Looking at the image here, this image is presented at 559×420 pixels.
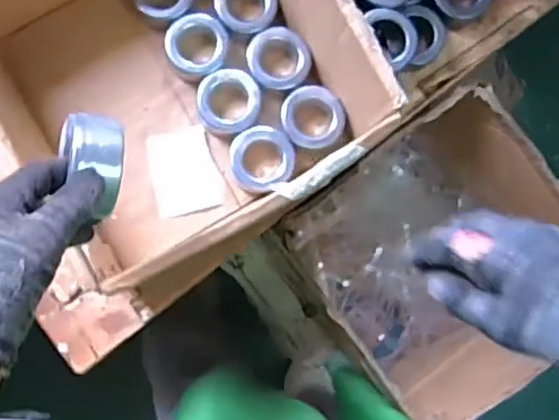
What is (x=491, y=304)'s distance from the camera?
0.394 meters

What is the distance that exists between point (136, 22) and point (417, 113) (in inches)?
13.43

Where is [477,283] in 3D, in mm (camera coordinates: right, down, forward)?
(120, 43, 399)

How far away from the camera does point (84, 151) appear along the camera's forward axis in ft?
1.323

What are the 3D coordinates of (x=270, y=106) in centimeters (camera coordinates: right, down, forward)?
(-1.2, -11.8, 69.8)

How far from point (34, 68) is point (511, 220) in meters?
0.530

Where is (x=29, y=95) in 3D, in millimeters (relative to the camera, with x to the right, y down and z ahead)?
(-284, -131, 686)

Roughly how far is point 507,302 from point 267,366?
891 millimetres

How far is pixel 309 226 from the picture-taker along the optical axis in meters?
1.016

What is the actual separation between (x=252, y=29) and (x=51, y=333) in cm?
39.8

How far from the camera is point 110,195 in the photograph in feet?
1.342

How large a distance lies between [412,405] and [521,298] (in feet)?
1.601

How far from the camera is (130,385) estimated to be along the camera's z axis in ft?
4.004

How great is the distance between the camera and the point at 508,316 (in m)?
0.386

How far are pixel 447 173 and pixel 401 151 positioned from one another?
78 mm

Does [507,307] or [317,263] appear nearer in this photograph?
[507,307]

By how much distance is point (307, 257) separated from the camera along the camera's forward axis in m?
1.016

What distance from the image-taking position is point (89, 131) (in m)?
0.409

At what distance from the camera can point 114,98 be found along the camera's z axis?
2.264ft
